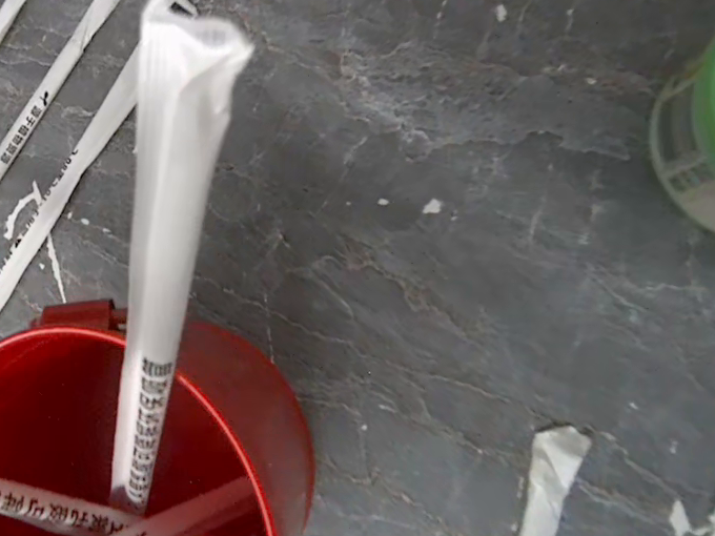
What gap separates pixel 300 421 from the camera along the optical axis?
0.826 feet

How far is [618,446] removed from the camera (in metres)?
0.266

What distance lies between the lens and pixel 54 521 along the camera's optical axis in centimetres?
18.0

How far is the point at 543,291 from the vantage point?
0.268 meters

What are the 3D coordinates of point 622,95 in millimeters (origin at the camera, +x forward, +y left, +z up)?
(271, -83, 56)

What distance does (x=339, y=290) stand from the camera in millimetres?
267

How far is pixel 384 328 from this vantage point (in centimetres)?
26.6

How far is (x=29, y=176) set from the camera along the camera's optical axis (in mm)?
267

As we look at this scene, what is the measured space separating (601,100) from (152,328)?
0.635ft

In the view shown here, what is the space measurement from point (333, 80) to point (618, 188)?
99mm

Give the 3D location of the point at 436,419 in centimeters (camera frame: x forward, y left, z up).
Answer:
(26.6, -2.2, -4.6)

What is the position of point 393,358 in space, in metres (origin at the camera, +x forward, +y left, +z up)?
(0.266, -0.008, -0.028)

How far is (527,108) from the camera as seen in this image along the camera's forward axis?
27.1cm

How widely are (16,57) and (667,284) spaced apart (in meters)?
0.250

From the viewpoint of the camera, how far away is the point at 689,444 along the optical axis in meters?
0.266

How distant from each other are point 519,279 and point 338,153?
72mm
